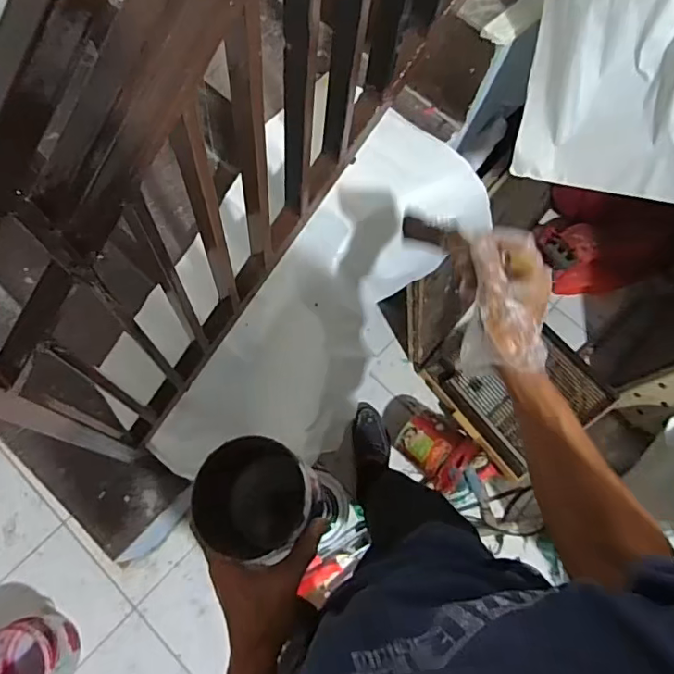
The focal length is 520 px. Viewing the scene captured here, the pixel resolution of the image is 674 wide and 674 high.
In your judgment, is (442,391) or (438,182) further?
(442,391)

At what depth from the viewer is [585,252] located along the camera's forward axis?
1665 mm

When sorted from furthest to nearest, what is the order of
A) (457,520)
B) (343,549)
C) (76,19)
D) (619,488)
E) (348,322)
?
(343,549) → (348,322) → (457,520) → (619,488) → (76,19)

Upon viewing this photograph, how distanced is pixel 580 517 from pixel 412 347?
3.424 ft

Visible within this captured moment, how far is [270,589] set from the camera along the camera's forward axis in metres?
0.48

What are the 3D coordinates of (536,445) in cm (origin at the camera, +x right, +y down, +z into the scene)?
(20.2, 11.1, 54.0)

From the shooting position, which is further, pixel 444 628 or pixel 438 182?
pixel 438 182

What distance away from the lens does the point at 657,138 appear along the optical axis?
68.5cm

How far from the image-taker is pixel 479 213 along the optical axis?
937 mm

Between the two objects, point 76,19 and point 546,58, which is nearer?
point 76,19

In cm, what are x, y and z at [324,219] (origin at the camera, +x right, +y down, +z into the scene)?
(-2.2, -19.7, 86.9)

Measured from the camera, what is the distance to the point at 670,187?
0.68 m

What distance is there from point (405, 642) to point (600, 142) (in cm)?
68.1

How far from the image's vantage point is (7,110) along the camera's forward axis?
1.077ft

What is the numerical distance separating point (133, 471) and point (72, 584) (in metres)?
0.40

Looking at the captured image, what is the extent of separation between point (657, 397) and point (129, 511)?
4.540 ft

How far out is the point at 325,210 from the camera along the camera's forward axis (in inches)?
34.17

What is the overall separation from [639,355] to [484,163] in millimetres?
897

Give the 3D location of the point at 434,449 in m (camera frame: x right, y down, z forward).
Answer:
(0.254, 0.295, 1.382)

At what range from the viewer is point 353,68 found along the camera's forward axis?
1.966 feet

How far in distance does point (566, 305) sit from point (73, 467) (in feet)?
5.05

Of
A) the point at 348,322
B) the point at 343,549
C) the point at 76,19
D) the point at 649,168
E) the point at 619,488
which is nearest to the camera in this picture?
the point at 76,19

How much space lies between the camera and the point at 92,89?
39.0 centimetres
